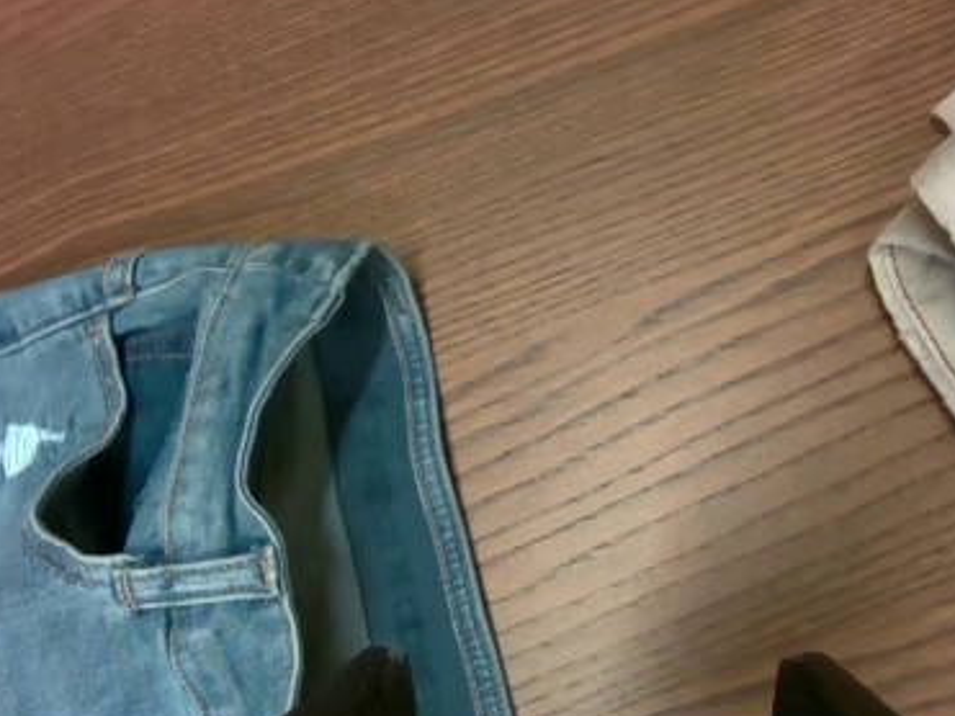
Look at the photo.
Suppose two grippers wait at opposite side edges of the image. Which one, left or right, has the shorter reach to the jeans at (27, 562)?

Left.

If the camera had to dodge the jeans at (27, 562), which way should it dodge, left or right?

Right.

